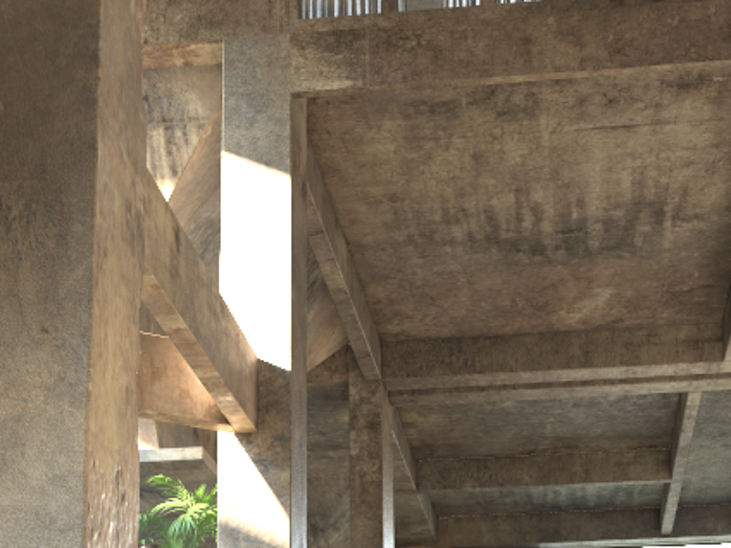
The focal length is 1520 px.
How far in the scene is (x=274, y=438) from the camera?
1259 centimetres

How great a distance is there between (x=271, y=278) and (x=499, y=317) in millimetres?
7282

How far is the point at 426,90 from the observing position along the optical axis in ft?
49.0

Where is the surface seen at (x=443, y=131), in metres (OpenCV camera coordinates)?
(0.79, -1.37, 15.65)

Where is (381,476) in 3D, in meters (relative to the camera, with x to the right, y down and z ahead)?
(0.21, 2.64, 19.93)

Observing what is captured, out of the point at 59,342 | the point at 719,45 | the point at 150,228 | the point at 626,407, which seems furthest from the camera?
the point at 626,407

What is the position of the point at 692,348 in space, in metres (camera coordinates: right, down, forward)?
(4.30, 0.97, 20.05)

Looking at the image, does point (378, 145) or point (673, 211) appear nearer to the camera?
point (378, 145)

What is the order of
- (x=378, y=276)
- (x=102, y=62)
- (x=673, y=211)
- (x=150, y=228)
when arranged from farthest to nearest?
(x=378, y=276)
(x=673, y=211)
(x=150, y=228)
(x=102, y=62)

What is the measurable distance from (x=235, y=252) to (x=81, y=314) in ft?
25.4

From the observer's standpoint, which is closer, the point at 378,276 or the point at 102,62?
the point at 102,62

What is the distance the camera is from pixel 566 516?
28.7 meters

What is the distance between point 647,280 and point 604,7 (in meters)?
5.81

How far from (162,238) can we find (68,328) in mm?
4582

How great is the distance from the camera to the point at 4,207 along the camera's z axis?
5.79 metres

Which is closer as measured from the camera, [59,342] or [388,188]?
[59,342]

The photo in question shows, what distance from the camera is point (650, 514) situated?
2844 centimetres

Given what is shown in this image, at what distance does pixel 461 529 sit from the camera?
1135 inches

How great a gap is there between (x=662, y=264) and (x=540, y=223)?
1.93 metres

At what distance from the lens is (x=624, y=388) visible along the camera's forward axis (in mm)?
20844

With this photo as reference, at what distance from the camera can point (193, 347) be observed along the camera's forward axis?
10889 millimetres

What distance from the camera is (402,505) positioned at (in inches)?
1032

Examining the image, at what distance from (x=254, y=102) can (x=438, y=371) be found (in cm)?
737
